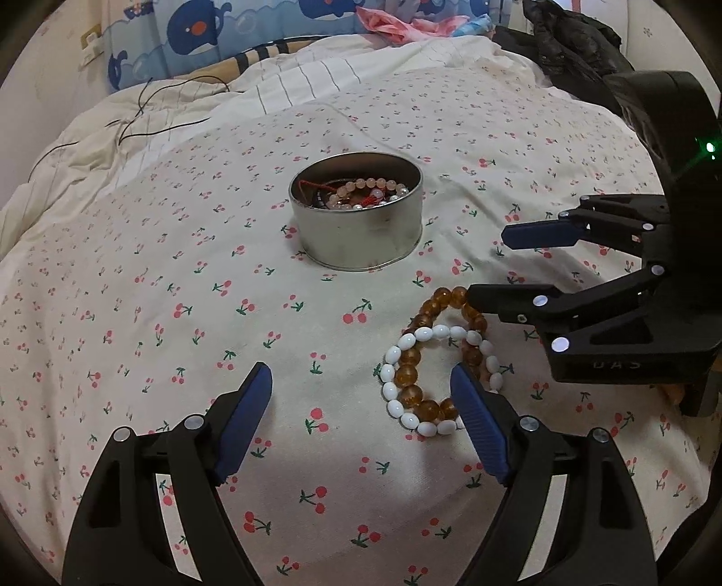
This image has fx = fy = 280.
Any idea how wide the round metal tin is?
87 millimetres
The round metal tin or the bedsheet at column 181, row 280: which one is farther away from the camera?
the bedsheet
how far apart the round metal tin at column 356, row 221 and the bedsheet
152 millimetres
